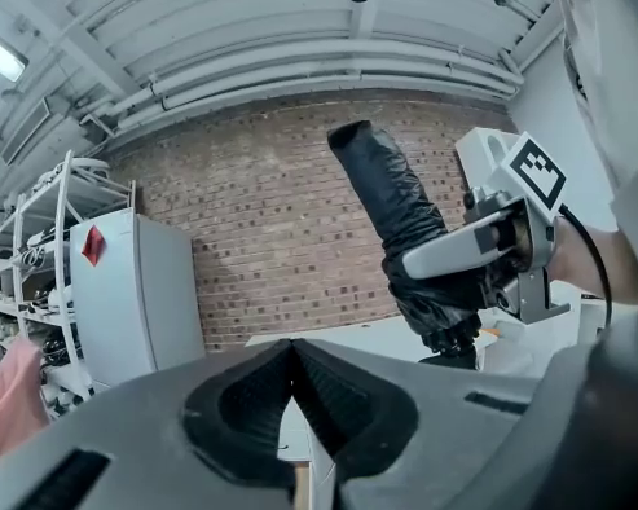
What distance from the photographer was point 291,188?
126.9cm

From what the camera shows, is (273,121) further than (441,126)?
No

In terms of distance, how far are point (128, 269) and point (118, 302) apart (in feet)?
0.532

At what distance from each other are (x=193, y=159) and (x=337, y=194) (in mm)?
1131

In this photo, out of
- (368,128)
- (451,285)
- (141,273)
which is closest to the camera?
(451,285)

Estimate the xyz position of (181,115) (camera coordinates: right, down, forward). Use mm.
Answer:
(-1139, -1210, 1184)

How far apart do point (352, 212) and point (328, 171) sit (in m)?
0.336

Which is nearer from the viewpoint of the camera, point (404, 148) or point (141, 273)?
point (141, 273)

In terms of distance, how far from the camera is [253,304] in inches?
48.32

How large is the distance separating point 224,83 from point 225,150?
0.507 metres

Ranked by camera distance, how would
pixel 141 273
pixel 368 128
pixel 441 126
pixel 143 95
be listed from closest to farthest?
pixel 368 128 < pixel 141 273 < pixel 143 95 < pixel 441 126

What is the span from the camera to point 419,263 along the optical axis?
14.9 centimetres

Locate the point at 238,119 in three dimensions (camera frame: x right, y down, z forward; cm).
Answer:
(-60.0, -107.4, 124.9)

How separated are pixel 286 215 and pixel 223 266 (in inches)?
21.78

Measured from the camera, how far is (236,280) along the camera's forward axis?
4.004 feet

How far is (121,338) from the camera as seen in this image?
1.834 feet

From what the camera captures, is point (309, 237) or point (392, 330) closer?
point (392, 330)

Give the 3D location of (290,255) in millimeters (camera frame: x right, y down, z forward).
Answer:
(-184, 5, 1258)

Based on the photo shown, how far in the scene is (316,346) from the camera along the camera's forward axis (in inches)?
4.09

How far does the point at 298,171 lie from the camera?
4.187 feet

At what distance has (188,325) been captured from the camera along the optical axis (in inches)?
38.22

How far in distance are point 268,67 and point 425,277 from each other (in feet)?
5.344

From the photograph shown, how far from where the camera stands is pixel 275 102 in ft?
4.203
